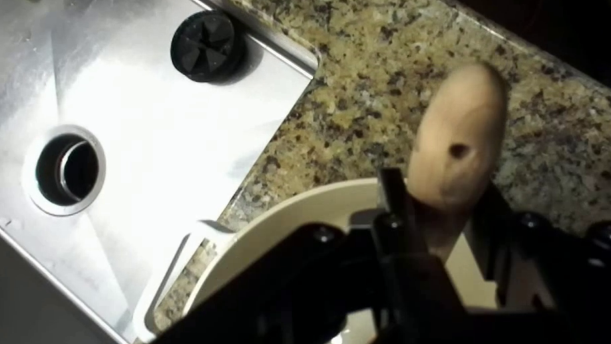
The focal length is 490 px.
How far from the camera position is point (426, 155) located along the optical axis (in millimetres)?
138

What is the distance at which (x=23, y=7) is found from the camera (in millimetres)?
662

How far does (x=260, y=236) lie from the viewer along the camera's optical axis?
0.924 ft

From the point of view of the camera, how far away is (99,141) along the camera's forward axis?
0.627 meters

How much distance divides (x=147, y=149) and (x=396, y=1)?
366mm

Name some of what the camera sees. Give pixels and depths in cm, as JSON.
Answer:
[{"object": "steel sink", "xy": [118, 117], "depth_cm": 62.1}, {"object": "pot", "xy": [291, 205], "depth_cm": 26.9}, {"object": "black stopper", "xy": [205, 46], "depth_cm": 56.1}]

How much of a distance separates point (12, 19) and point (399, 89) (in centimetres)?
55.7

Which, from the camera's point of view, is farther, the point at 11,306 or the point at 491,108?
the point at 11,306

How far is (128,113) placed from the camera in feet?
2.026

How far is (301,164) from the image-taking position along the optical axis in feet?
1.255

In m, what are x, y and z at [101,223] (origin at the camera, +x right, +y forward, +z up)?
(-0.243, 0.614, -0.061)

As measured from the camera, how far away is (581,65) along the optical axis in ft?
3.450

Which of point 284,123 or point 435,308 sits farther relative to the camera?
point 284,123

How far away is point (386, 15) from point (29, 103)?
19.77 inches

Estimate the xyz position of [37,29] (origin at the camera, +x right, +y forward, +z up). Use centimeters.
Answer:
(-34.2, 65.6, 18.3)

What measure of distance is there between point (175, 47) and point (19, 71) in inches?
9.36

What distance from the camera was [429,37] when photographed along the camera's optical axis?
36.0 centimetres

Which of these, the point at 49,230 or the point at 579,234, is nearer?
the point at 579,234
